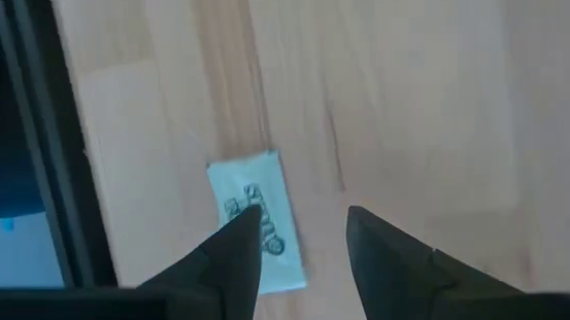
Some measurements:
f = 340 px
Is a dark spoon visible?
no
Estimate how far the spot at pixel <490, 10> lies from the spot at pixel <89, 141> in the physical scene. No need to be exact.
0.17 metres
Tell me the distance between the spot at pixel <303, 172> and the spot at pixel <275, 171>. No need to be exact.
0.01 metres
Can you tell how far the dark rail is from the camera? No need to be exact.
0.14 metres
